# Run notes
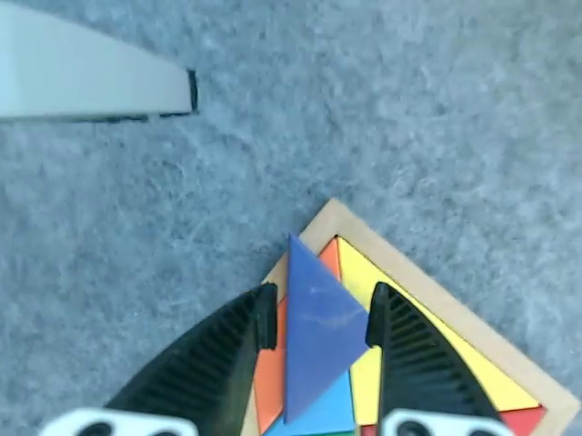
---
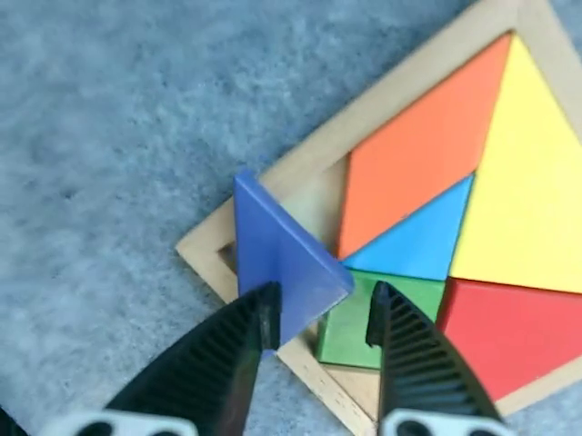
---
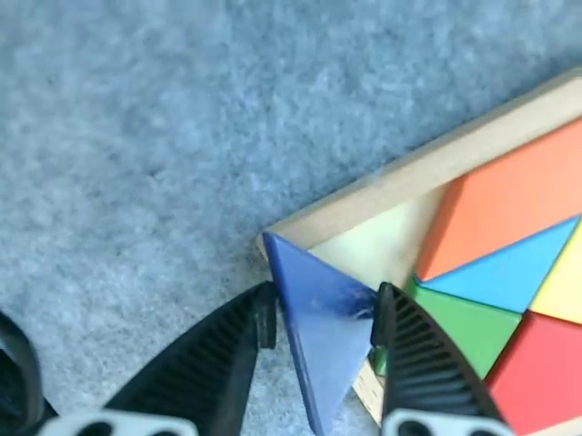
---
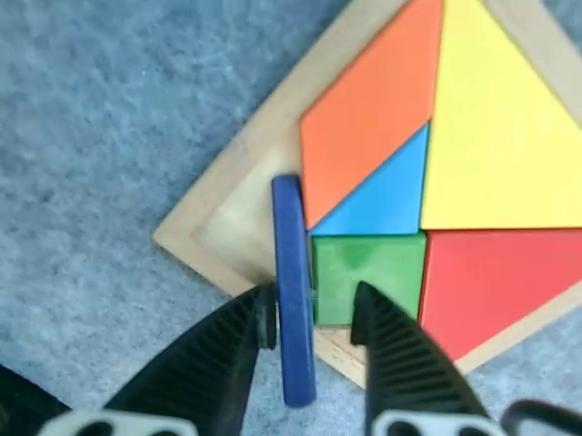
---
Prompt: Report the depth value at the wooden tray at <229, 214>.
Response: Approximately 144 mm.

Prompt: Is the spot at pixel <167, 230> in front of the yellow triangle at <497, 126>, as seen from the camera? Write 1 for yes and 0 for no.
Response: 0

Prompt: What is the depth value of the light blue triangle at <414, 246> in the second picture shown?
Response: Approximately 134 mm.

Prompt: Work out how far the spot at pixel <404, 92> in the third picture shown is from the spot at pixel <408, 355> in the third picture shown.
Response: Approximately 69 mm.

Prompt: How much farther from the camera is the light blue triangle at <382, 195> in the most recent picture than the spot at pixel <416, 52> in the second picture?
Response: 21 mm.

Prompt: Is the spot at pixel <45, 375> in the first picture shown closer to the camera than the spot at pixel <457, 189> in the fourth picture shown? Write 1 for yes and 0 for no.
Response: 0

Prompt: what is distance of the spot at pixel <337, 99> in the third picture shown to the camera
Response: Approximately 115 mm.

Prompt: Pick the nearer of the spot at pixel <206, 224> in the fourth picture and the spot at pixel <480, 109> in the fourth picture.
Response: The spot at pixel <480, 109> in the fourth picture.

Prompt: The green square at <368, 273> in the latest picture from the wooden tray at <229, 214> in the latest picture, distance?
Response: Approximately 54 mm.

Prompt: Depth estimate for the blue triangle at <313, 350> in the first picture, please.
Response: Approximately 166 mm.

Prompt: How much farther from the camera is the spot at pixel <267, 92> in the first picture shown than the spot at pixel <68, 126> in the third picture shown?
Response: 65 mm.

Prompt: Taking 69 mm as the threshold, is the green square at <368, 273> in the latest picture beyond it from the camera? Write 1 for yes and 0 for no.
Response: 1

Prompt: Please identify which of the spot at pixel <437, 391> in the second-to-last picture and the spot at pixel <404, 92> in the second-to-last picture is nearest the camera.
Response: The spot at pixel <437, 391> in the second-to-last picture.

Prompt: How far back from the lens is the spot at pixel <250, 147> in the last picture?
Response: Approximately 133 mm.

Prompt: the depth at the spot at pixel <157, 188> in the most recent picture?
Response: Approximately 143 mm.

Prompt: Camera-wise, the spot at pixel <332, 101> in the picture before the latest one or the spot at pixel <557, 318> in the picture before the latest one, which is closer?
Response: The spot at pixel <332, 101> in the picture before the latest one.

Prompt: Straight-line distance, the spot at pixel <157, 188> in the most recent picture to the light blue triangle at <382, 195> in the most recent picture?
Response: Approximately 77 mm.

